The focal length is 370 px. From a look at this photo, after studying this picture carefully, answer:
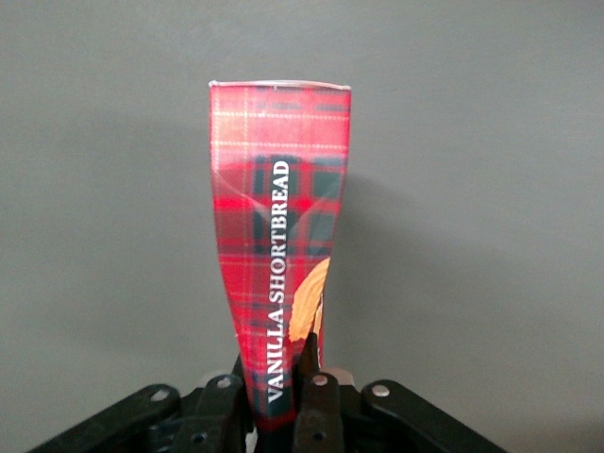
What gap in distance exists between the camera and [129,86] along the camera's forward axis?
305 millimetres

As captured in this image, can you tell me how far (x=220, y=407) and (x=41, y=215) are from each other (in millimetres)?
332

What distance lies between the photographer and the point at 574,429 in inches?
15.49

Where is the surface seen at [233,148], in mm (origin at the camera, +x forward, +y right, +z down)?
(93, -18, -21)

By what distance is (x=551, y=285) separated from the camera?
0.347 meters

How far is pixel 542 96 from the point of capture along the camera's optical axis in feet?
0.984

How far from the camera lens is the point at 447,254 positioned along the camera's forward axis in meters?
0.340

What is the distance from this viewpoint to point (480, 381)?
37.9 centimetres

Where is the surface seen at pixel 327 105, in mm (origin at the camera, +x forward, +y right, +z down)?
(94, 6, -32)

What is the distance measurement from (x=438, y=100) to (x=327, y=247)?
0.253 metres

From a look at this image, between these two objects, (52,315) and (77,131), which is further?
(52,315)

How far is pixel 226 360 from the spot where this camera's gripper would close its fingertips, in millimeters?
240

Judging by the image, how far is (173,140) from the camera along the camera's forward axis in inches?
12.48

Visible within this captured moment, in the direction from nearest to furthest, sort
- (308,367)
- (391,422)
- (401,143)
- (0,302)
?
(391,422) < (308,367) < (401,143) < (0,302)

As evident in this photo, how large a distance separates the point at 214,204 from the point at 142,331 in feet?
1.076

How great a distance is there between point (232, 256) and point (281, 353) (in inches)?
1.25

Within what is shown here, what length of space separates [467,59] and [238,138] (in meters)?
0.274

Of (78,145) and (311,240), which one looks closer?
(311,240)

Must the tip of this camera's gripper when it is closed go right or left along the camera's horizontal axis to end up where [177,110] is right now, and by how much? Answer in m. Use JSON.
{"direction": "left", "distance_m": 0.096}

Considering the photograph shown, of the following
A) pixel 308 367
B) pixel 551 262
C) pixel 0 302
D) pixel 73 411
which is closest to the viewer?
pixel 308 367

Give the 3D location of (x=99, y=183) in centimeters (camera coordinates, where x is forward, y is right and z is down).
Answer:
(32.9, -18.5, -4.3)

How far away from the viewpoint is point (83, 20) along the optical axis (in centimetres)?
29.2

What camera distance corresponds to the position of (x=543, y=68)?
294 millimetres

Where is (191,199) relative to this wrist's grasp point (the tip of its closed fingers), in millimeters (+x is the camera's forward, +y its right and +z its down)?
(168, -91, -81)

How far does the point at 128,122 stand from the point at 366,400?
0.303 metres

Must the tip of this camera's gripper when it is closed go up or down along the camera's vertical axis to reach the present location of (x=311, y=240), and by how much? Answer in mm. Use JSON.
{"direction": "up", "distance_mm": 50}
